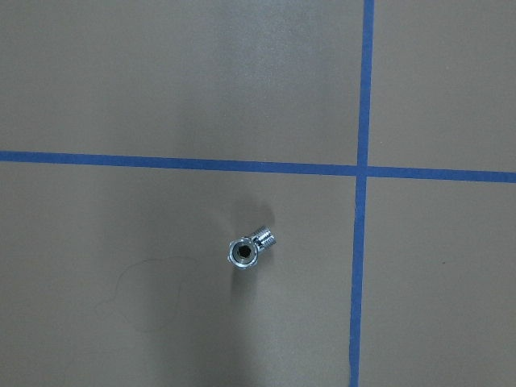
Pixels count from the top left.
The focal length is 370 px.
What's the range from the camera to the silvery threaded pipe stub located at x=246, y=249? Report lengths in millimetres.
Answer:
311 mm.
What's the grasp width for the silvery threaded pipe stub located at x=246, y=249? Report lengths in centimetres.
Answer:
2.1 cm.
